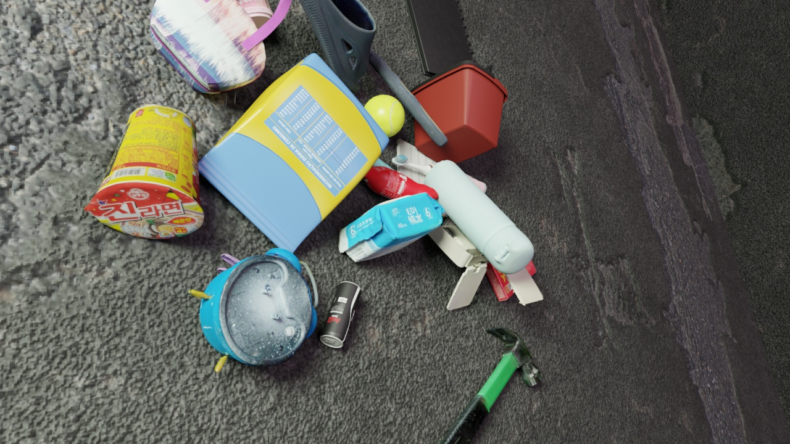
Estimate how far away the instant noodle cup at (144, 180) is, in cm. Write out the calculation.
Endpoints: (150, 105), (150, 239)
Physical span ≈ 13.6 cm
Span in the image = 239 - 105 = 134 px
Focal length ≈ 570 px
Depth = focal length * physical span / span in the image = 570 * 13.6 / 134 = 57.9 cm
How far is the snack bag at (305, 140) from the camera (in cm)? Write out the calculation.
Endpoints: (352, 92), (239, 211)
Physical span ≈ 20.3 cm
Span in the image = sqrt((352 - 239)^2 + (211 - 92)^2) = 164 px
Depth = focal length * physical span / span in the image = 570 * 20.3 / 164 = 70.6 cm
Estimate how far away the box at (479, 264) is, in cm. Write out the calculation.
Endpoints: (430, 233), (542, 299)
Physical span ≈ 20.8 cm
Span in the image = sqrt((542 - 430)^2 + (299 - 233)^2) = 130 px
Depth = focal length * physical span / span in the image = 570 * 20.8 / 130 = 91.2 cm
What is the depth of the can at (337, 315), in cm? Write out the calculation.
Endpoints: (352, 282), (329, 347)
Physical span ≈ 8.7 cm
Span in the image = sqrt((352 - 329)^2 + (347 - 282)^2) = 69 px
Depth = focal length * physical span / span in the image = 570 * 8.7 / 69 = 71.9 cm
